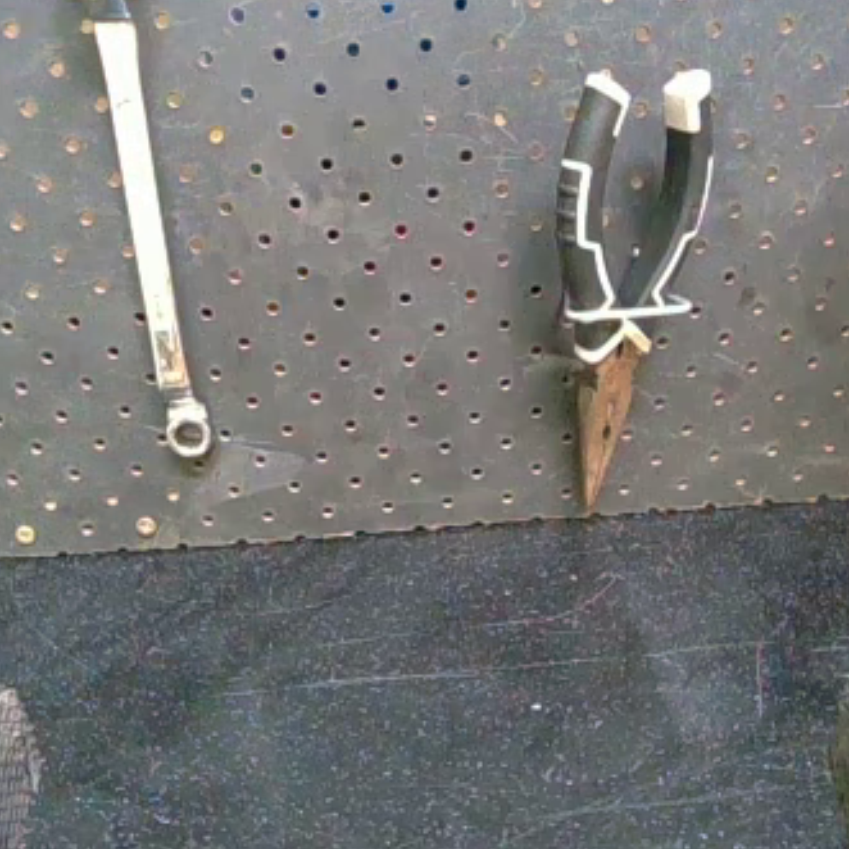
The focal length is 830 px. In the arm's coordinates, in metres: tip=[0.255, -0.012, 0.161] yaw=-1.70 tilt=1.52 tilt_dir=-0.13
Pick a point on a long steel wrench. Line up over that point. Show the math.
Long steel wrench: at (142, 206)
Going straight down, the gripper lands: below the image
Offset right in the image ≈ -0.114 m
Offset up in the image ≈ 0.235 m
Image right, in the arm's axes = (cos(yaw), sin(yaw)) = (cos(-1.70), sin(-1.70)) = (-0.129, -0.992)
Image up, in the arm's axes = (-sin(yaw), cos(yaw)) = (0.992, -0.129)
Move = offset right · image right + offset up · image up = -0.114 · (-0.129, -0.992) + 0.235 · (0.992, -0.129) = (0.248, 0.083) m
Target = tip + move = (0.255, -0.012) + (0.248, 0.083) = (0.503, 0.071) m
Length of the move = √(0.248² + 0.083²) = 0.262 m
Lined up before the move (within 0.02 m)? 0.262 ≥ 0.02, so no
